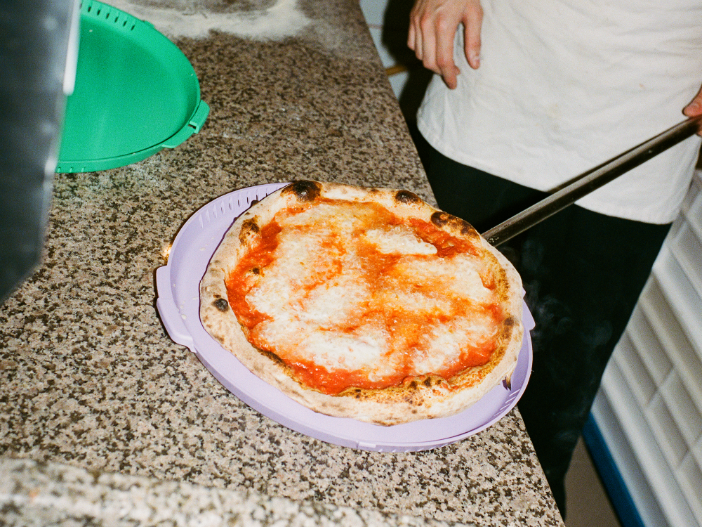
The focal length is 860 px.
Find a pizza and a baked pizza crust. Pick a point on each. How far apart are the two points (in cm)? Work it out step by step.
Pizza: at (363, 301), depth ≈ 81.3 cm
Baked pizza crust: at (357, 398), depth ≈ 72.7 cm
Difference in the image plane ≈ 7.8 cm
Depth difference = 81.3 − 72.7 = 8.6 cm
Distance = √(difference in the image plane² + depth difference²) = √(7.8² + 8.6²) = 11.6 cm
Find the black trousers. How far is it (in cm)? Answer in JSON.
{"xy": [558, 296], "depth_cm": 128.8}
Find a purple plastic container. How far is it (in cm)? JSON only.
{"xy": [271, 397], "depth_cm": 74.1}
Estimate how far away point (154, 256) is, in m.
0.868
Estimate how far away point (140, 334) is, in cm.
79.7
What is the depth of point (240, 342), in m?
0.746
